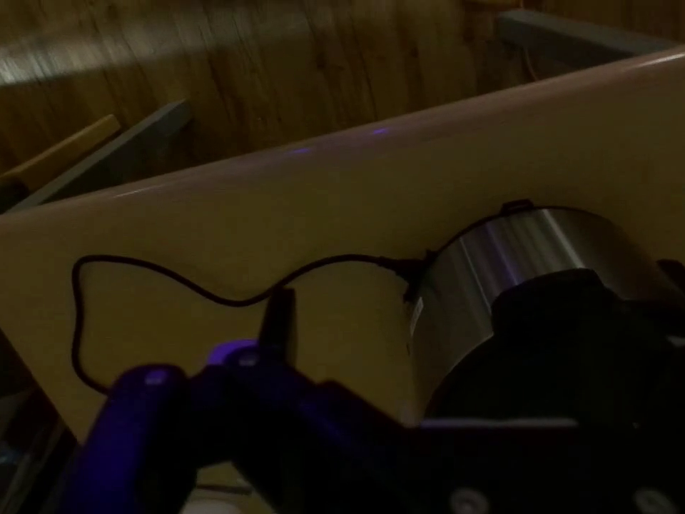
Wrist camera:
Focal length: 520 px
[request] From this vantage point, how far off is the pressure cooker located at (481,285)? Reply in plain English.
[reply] The pressure cooker located at (481,285) lies at roughly 47.3 centimetres from the camera.
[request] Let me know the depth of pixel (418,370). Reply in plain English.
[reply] The distance between the lens and pixel (418,370) is 50.3 centimetres.
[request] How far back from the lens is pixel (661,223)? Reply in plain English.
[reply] From the viewpoint of this photo, pixel (661,223) is 59.1 centimetres away.
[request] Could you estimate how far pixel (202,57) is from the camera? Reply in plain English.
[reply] Pixel (202,57) sits 126.0 centimetres from the camera.
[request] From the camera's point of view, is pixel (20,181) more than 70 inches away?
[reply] No.
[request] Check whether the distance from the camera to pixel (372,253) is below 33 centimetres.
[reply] No.
